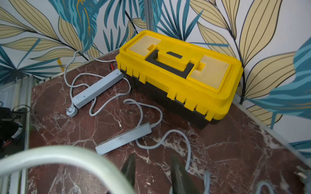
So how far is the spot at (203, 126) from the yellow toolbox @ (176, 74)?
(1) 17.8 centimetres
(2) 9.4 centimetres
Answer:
1
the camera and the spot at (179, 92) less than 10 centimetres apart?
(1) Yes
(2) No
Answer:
2
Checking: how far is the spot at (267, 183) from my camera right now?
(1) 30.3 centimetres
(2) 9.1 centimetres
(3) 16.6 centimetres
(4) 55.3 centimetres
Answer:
1
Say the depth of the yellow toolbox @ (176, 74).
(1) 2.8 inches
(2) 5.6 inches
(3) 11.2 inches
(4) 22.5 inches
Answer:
3
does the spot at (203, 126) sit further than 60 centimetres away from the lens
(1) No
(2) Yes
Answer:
1
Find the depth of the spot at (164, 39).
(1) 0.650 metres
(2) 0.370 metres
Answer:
2
